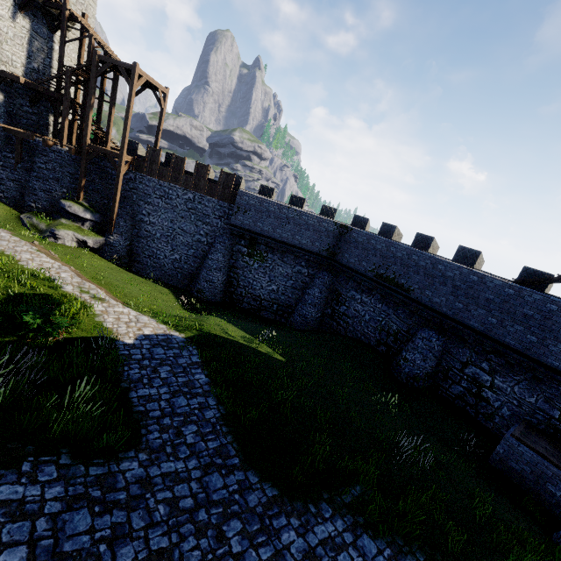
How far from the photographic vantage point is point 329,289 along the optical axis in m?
21.0

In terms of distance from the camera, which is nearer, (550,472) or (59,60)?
(550,472)

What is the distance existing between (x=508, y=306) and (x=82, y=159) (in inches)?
1115

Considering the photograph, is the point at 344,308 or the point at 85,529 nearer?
the point at 85,529

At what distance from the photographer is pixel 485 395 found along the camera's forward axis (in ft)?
44.0

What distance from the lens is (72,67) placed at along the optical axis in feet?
65.7

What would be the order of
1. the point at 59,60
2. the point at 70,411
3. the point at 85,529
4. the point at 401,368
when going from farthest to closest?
the point at 59,60 → the point at 401,368 → the point at 70,411 → the point at 85,529

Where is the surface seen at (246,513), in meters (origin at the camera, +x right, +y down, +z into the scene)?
(-0.77, 5.32, 6.41)

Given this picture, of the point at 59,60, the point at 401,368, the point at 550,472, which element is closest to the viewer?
the point at 550,472

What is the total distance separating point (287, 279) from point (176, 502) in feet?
55.6

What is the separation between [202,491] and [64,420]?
12.3 feet

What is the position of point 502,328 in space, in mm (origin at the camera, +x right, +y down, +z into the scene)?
(10051, 2161, 12688)

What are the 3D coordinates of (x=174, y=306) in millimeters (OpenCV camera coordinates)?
(-6713, 1644, 17828)

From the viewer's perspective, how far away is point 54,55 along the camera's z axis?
23.3m

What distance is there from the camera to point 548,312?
11578mm

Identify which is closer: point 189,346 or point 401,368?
point 189,346

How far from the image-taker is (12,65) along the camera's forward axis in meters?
20.8

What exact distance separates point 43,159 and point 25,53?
26.8 feet

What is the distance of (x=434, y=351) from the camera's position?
1468cm

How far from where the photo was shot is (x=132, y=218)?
894 inches

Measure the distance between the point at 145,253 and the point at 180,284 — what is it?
3.84m

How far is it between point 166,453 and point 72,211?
21.3m

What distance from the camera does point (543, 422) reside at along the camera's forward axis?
11.8 meters
